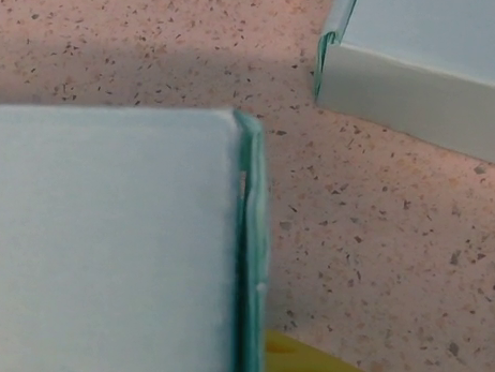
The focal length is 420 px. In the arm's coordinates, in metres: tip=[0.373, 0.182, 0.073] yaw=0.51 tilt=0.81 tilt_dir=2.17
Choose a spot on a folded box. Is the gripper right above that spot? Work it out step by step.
Folded box: pixel (464, 42)
Where the gripper would land: (236, 352)
Offset right in the picture ≈ 0.073 m
Offset up in the picture ≈ 0.091 m
Picture right, in the arm's axes = (cos(yaw), sin(yaw)) = (cos(0.51), sin(0.51)) = (0.873, 0.488)
Picture up, in the arm's axes = (-sin(yaw), cos(yaw)) = (-0.488, 0.873)
Move = offset right * picture right + offset up * picture up = 0.073 * (0.873, 0.488) + 0.091 * (-0.488, 0.873) = (0.019, 0.115) m
Target = tip + move = (0.373, 0.182) + (0.019, 0.115) = (0.392, 0.297) m
Length of the move = sqrt(0.019^2 + 0.115^2) = 0.117 m
Lined up (within 0.02 m)? 0.117 >= 0.02, so no
